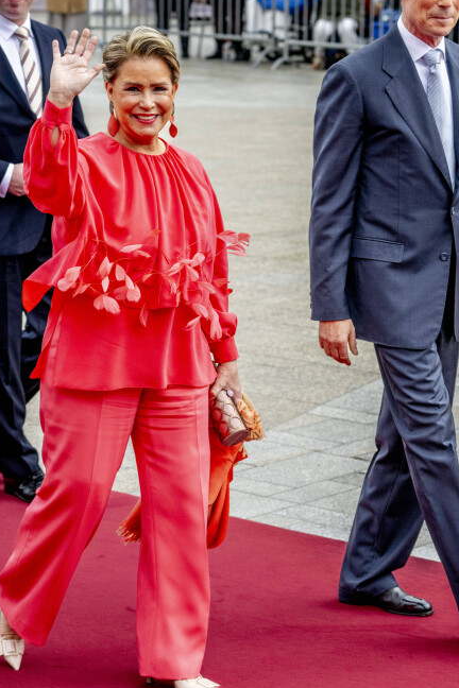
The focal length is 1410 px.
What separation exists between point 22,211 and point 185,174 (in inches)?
66.5

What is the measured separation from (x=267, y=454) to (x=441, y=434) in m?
2.00

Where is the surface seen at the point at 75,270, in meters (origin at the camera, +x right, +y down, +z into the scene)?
(-0.39, -0.19, 3.54)

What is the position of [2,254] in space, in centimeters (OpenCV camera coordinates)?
(-84, -33, 520)

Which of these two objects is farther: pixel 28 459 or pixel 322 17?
pixel 322 17

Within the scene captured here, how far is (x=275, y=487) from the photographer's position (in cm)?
552

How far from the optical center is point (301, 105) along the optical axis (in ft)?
53.7

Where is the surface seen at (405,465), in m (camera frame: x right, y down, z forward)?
(0.53, 0.37, 4.27)

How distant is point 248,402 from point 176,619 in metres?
0.64

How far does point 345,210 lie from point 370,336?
0.37 metres

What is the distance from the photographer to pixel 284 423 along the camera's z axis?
629cm

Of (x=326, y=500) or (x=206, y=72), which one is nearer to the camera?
(x=326, y=500)

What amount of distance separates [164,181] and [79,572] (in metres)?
1.57

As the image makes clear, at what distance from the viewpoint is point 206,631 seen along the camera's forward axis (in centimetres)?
375

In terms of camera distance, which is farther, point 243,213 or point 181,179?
point 243,213

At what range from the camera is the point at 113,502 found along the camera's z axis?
5388 millimetres

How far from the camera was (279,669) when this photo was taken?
153 inches

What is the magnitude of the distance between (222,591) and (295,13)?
16.0 m

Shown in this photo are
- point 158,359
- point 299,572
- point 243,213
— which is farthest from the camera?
point 243,213

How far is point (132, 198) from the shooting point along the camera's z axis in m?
3.61

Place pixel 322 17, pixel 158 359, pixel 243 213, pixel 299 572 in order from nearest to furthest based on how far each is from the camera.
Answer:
pixel 158 359 → pixel 299 572 → pixel 243 213 → pixel 322 17

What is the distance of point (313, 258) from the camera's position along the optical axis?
4.08 m

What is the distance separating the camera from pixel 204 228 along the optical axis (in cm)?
373
